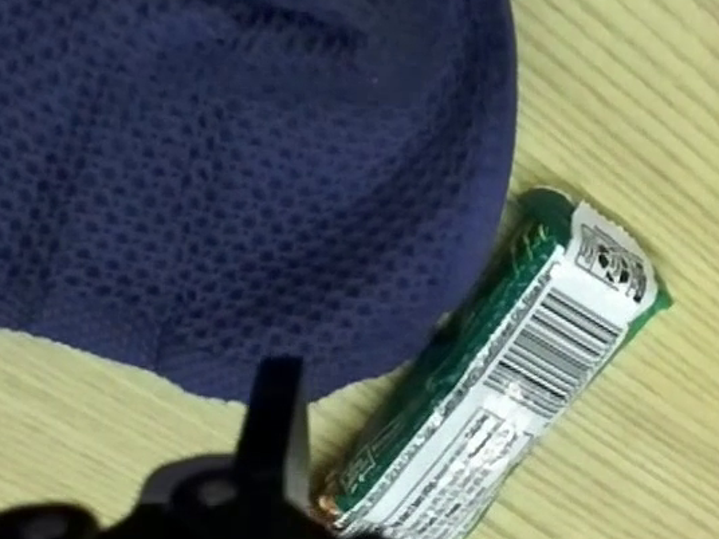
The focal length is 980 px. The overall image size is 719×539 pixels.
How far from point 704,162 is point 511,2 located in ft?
0.233

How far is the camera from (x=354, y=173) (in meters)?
0.254

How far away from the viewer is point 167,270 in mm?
259

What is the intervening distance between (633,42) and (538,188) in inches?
1.73

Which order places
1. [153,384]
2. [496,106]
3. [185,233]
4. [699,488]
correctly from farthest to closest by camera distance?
1. [699,488]
2. [153,384]
3. [185,233]
4. [496,106]

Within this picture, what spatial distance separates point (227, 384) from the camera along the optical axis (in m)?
0.259

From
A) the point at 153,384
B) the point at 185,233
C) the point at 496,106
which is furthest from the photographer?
the point at 153,384

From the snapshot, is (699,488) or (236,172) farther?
(699,488)

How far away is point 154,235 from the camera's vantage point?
0.254m

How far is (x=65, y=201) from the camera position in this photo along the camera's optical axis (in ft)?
0.812

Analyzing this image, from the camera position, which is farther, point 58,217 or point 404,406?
point 404,406

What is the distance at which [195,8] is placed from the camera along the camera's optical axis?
216mm

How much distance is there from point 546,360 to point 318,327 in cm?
6.0

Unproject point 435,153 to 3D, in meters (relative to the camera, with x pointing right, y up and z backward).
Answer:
(0.019, 0.029, -0.245)

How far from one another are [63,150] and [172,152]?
0.085 feet

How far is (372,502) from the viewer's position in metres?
0.272

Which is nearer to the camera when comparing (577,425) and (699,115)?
(699,115)

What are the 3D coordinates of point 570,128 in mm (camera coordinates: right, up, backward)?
(56, 37, -257)

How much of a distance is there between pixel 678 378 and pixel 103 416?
169 mm

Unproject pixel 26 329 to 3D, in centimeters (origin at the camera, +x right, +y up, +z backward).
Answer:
(-8.8, -1.6, -26.0)

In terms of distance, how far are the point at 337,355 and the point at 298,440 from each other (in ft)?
0.399

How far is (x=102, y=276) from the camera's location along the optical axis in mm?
257

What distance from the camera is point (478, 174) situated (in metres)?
0.236
